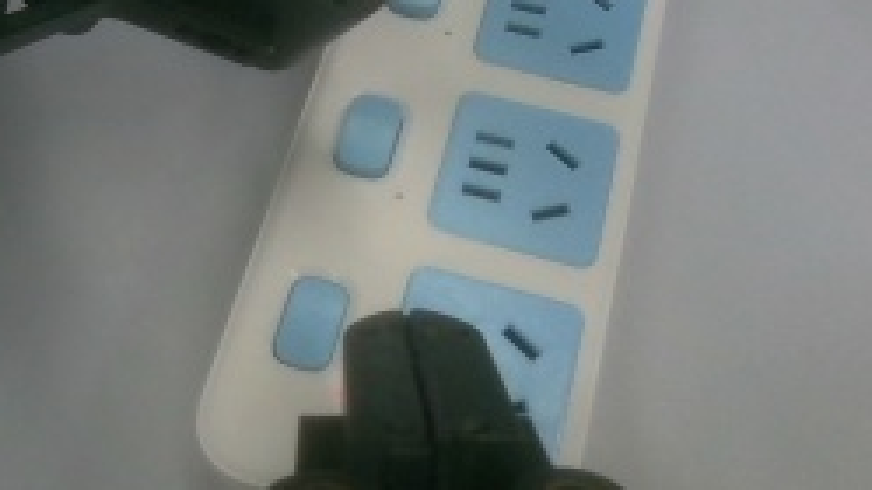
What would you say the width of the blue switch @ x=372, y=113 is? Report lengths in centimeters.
1.1
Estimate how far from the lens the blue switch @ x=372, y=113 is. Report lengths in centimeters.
15.7
